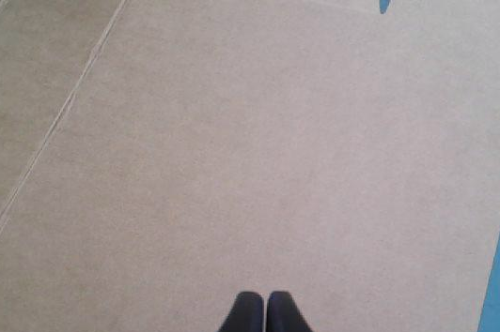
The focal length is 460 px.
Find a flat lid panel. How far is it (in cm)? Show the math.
Location: (241, 141)
Endpoints: (39, 159), (499, 223)
Span in pixels = √((499 − 39)² + (223 − 159)²) = 464 px
Physical span ≈ 28.0 cm
Depth = focal length × physical span ÷ span in pixels = 460 × 28.0 ÷ 464 = 27.8 cm
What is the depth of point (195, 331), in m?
0.25
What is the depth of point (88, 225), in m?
0.28
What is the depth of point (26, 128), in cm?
31.2
